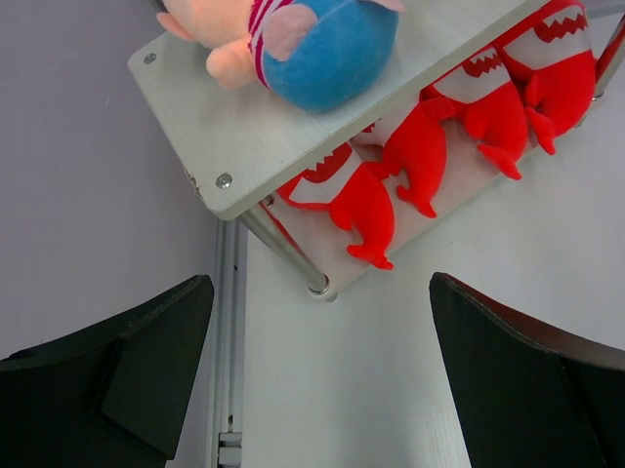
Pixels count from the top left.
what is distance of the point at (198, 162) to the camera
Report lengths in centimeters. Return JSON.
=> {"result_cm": 27.3}
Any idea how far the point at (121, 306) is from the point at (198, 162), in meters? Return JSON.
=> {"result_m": 0.272}
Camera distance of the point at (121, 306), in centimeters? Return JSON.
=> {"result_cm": 45.3}
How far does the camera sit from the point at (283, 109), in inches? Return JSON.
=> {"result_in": 10.7}
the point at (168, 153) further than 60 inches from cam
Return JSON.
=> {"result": false}
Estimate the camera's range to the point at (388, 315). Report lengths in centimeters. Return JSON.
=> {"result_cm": 54.3}
